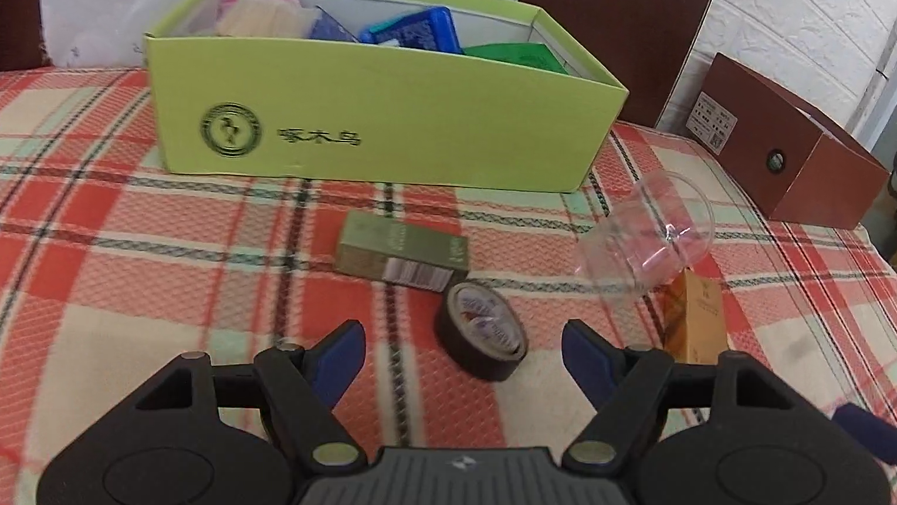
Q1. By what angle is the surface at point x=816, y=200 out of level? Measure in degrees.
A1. approximately 90 degrees

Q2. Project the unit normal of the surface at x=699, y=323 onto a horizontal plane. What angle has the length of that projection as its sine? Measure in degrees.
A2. approximately 1 degree

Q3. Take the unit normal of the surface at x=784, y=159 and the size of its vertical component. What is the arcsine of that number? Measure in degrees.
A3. approximately 1 degree

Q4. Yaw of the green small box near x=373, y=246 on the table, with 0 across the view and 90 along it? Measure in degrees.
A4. approximately 3 degrees

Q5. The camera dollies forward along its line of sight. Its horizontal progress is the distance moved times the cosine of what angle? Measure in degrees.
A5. approximately 45 degrees

